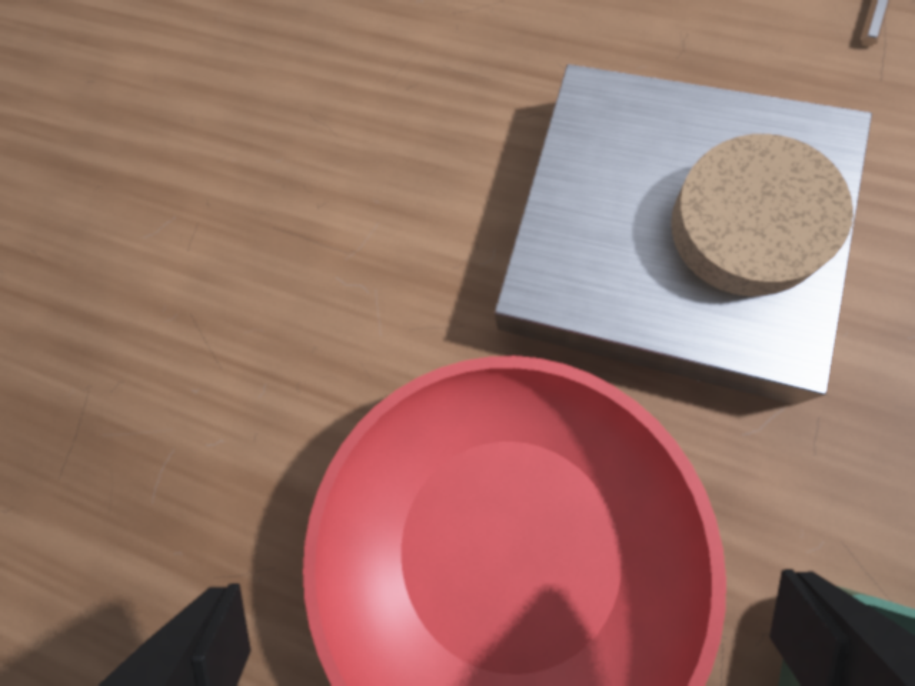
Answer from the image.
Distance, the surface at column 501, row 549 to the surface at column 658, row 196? 11.8 cm
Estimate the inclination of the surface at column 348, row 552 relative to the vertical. 44 degrees
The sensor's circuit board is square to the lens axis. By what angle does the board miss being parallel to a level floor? 16 degrees
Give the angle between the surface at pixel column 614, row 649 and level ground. 32 degrees
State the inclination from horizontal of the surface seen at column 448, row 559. 0 degrees
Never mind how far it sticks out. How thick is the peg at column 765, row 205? 4.6 cm
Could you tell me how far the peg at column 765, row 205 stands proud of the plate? 1.3 cm
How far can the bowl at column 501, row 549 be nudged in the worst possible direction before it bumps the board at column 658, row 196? 1.4 cm
